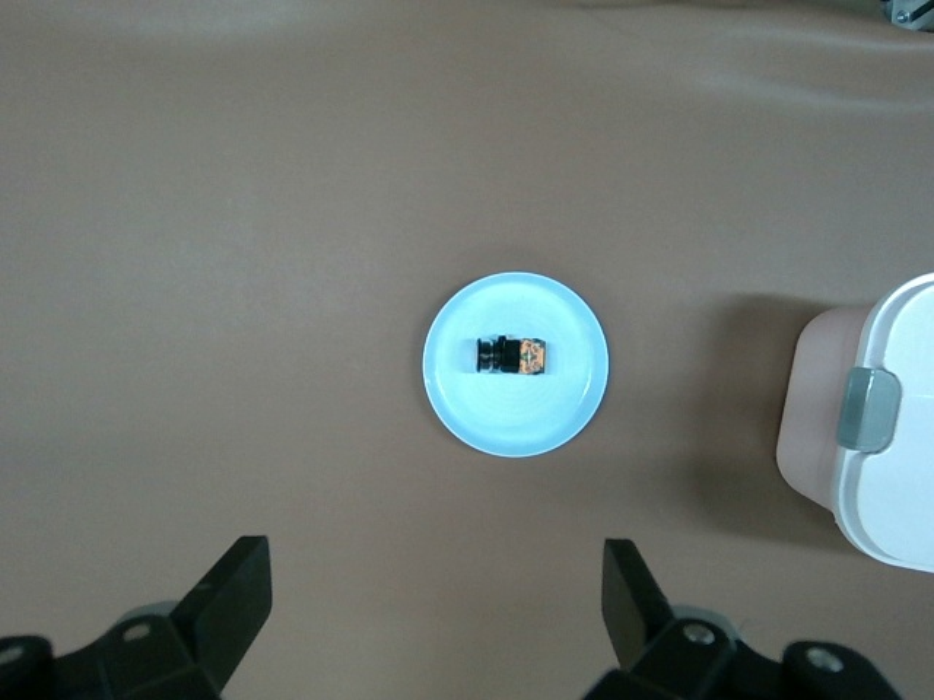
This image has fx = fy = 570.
How far forward of the tool tip is the blue plate near (504, 414), along the tool axis?
Answer: 16.5 inches
Do we move right or left to line up with the blue plate near (504, 414)?
Answer: right
